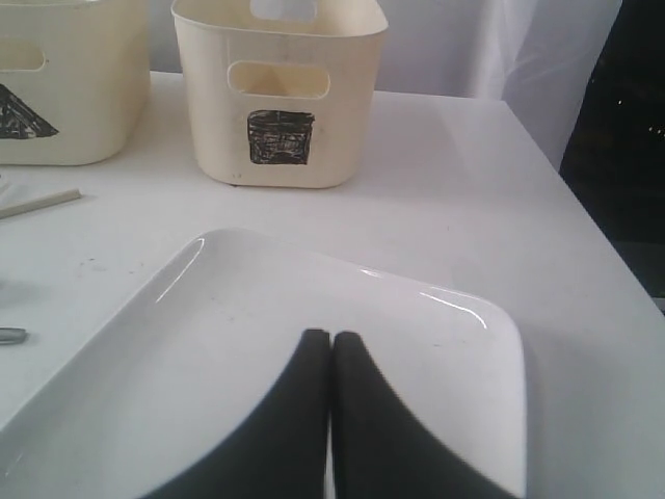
From fingertips to the plate at 261,355, what's the distance? Report lengths in meters.
0.212 metres

